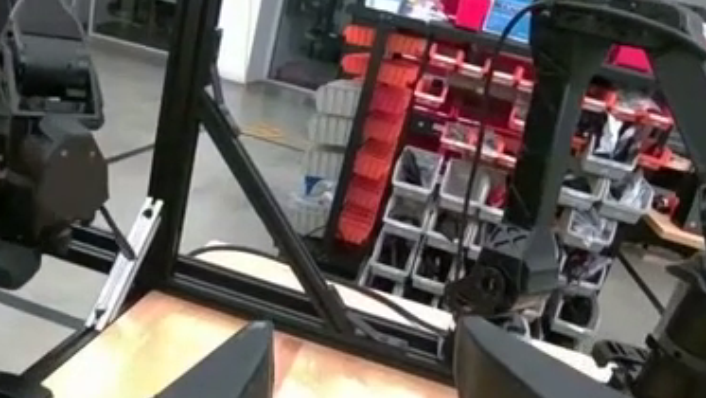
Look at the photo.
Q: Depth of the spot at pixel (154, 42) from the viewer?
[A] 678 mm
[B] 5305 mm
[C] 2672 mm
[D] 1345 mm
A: [B]
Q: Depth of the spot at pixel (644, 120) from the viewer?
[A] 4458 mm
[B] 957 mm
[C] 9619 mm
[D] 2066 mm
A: [D]
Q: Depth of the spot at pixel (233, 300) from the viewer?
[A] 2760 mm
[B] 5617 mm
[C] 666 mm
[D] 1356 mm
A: [C]
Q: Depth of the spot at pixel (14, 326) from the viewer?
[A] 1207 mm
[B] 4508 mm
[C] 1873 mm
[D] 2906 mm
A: [C]
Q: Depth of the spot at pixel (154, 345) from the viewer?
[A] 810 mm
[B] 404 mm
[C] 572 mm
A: [C]
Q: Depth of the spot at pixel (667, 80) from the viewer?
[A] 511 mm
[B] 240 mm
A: [A]
